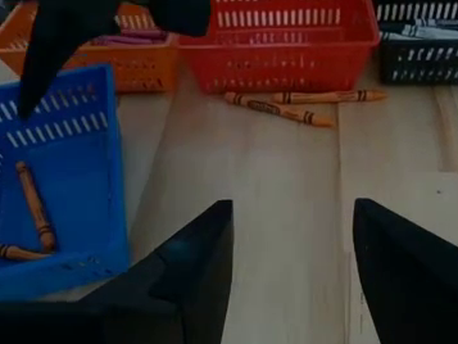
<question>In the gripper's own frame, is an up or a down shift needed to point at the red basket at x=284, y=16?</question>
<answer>Up</answer>
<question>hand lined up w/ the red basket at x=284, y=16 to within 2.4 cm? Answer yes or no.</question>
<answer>No</answer>
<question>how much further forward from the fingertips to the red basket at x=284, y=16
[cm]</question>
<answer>31.8 cm</answer>
